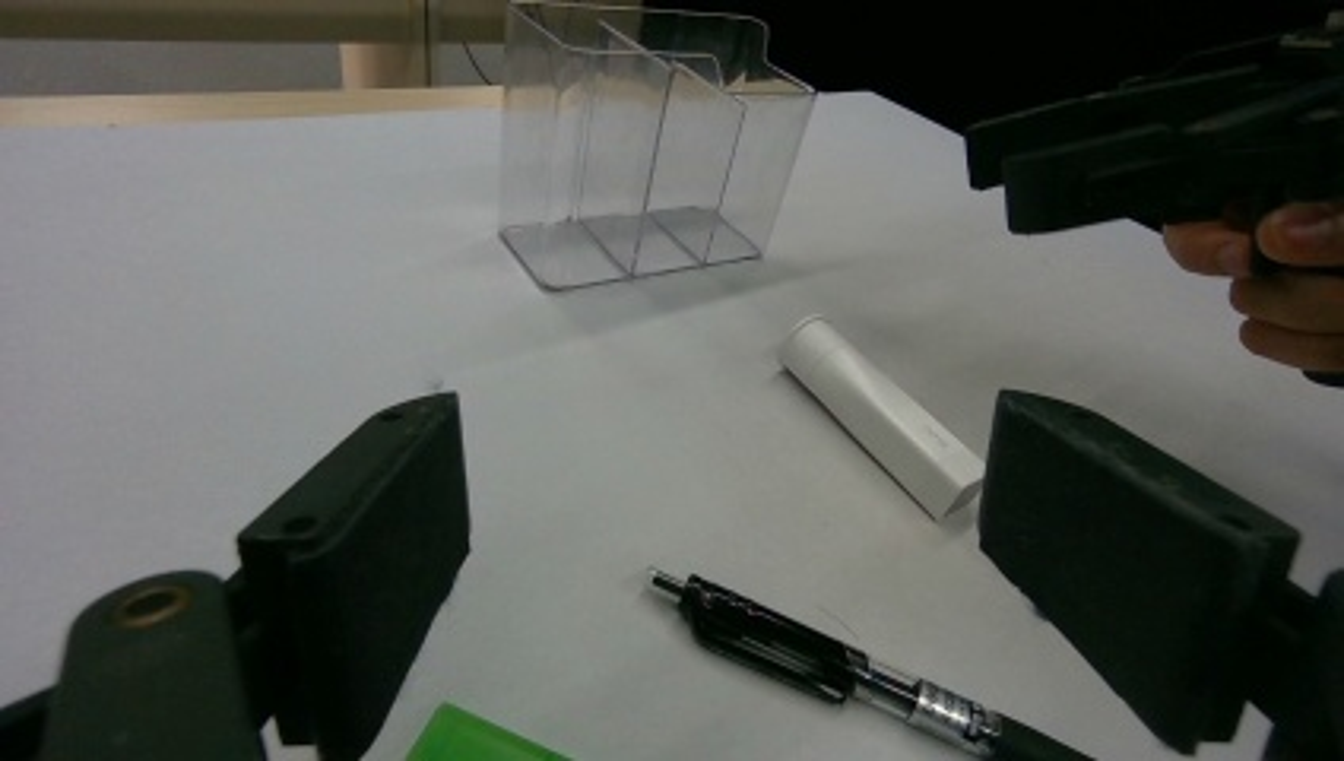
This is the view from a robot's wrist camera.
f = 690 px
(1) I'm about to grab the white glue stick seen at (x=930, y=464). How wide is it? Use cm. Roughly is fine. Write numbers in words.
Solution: two centimetres
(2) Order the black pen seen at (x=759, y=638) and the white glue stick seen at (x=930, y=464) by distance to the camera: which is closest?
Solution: the black pen
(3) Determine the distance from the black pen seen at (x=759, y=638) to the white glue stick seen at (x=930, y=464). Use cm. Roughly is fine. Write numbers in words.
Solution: nine centimetres
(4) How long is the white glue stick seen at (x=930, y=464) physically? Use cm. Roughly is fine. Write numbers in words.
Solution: nine centimetres
